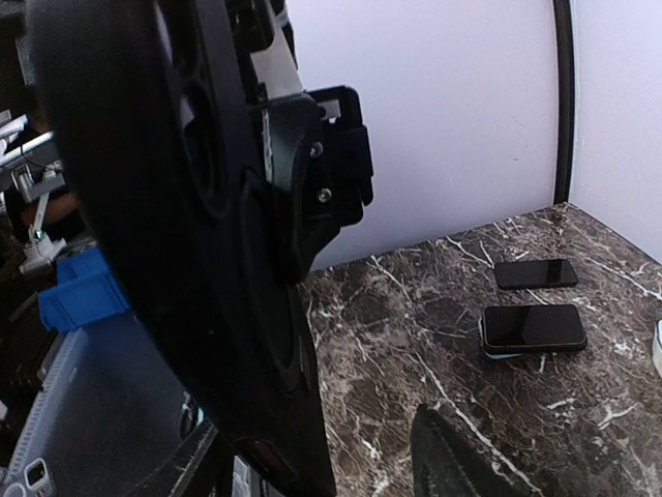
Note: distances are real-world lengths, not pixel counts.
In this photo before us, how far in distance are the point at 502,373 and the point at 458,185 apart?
16.91 inches

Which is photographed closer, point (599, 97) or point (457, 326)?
point (457, 326)

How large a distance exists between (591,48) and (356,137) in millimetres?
749

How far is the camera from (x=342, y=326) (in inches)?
21.20

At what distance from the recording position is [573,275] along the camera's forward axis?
49.7 centimetres

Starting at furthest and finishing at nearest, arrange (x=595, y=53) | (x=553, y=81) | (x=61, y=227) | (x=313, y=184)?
1. (x=61, y=227)
2. (x=553, y=81)
3. (x=595, y=53)
4. (x=313, y=184)

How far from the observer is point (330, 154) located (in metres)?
0.166

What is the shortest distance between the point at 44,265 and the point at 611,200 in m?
1.612

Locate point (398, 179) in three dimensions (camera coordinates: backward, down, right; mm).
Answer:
(-677, -137, 151)

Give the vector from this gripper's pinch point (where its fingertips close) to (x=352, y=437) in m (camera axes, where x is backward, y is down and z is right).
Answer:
(-0.280, 0.166, 0.035)

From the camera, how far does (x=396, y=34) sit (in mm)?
543

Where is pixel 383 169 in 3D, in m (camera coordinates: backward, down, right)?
(-0.661, -0.153, 0.118)

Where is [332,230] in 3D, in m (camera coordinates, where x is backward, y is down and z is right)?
(-0.158, -0.009, 0.005)

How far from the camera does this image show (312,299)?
0.607 meters

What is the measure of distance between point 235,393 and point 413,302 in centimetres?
52.6

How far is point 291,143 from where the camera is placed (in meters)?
0.122

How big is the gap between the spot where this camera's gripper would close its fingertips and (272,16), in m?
0.154

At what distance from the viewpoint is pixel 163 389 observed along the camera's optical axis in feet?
1.561

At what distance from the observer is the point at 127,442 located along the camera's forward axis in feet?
1.297

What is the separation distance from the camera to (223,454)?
0.081 m

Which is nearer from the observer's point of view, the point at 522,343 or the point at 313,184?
the point at 313,184

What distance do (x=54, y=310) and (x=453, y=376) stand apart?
2.528ft

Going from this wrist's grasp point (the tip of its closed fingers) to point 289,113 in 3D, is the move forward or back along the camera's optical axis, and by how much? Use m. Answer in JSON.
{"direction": "forward", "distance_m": 0.040}

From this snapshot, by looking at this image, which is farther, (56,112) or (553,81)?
(553,81)

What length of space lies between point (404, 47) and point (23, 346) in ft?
9.175

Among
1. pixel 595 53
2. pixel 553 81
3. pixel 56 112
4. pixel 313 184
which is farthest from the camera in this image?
pixel 553 81

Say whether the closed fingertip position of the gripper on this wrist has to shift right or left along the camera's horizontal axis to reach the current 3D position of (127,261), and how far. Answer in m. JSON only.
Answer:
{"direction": "left", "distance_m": 0.024}
